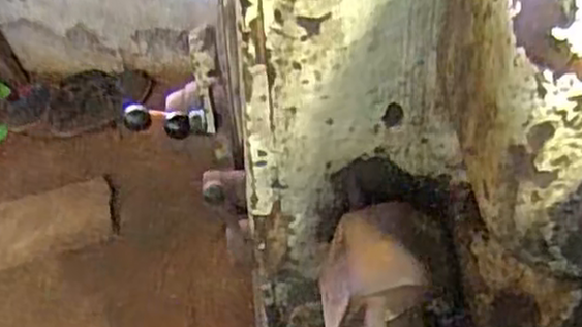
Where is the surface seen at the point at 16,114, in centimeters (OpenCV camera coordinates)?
(-78.5, -13.9, 223.1)

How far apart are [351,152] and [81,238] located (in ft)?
4.36

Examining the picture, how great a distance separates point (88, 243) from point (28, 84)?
59.9cm

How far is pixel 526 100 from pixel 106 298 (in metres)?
1.52

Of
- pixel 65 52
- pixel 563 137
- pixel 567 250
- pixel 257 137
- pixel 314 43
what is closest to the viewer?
pixel 563 137

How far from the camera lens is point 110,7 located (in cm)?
207.5

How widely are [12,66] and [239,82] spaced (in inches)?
69.06

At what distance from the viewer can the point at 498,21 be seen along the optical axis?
0.42 meters

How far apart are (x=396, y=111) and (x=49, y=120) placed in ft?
5.81

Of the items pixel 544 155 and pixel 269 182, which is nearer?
pixel 544 155

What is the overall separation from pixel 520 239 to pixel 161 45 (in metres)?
1.74

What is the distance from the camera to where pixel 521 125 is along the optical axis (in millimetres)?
419

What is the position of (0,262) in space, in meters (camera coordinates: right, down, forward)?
(-0.701, 0.238, 1.869)

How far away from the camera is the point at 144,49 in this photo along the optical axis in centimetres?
214.8

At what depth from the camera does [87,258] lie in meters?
1.83

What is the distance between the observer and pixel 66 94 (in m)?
2.18

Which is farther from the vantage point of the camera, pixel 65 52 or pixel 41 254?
pixel 65 52

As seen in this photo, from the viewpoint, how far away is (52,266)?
6.068 ft

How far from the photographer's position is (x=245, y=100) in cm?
61.3

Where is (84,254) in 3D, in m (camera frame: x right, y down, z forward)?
(-0.491, 0.215, 1.839)

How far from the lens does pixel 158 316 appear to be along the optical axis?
174.3 centimetres

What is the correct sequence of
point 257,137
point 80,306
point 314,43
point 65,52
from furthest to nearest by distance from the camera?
1. point 65,52
2. point 80,306
3. point 257,137
4. point 314,43
